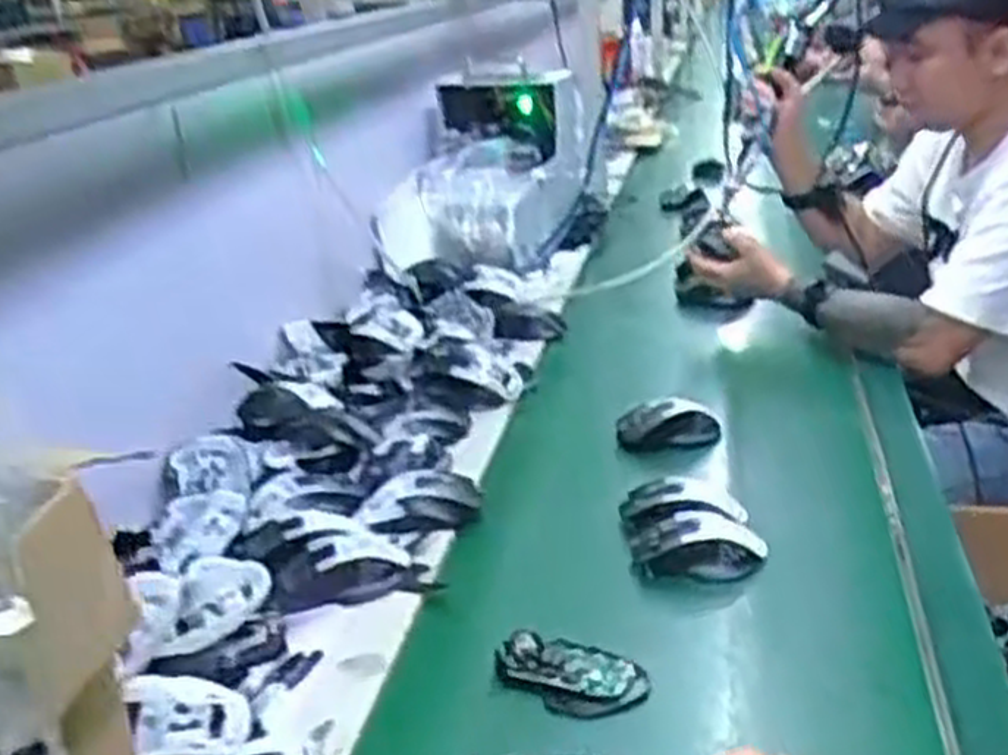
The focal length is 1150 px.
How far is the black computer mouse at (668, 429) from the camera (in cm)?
122.8
